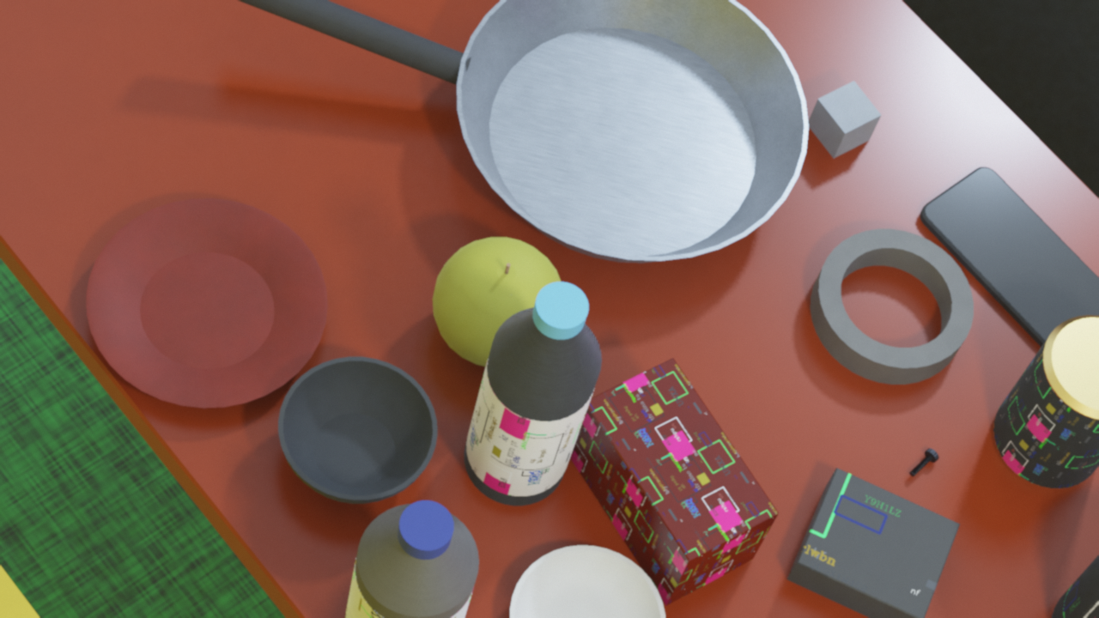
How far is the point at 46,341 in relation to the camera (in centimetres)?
251.5

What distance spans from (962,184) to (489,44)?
34.2 centimetres

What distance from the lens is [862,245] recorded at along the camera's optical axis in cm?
158.9

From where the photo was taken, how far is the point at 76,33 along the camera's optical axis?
5.279ft

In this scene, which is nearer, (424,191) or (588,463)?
(588,463)

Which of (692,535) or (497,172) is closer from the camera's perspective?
(692,535)

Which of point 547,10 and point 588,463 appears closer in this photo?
point 588,463

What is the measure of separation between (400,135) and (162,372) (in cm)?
24.5

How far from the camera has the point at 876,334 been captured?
1585mm

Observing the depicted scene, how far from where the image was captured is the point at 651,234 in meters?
1.593

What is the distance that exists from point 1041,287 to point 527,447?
413 mm

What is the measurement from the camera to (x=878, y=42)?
170.3cm

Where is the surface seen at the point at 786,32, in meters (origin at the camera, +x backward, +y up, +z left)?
(-1.696, 0.198, -0.169)

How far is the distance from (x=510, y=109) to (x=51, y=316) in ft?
1.120

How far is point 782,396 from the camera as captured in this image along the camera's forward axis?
155.2 cm

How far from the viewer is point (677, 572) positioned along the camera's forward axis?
142.9cm

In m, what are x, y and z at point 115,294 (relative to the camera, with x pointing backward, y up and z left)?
(-1.505, 0.009, 0.276)

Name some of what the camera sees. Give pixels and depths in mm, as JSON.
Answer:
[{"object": "can", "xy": [1055, 409], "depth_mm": 1469}, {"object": "bowl", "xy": [357, 429], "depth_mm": 1492}]
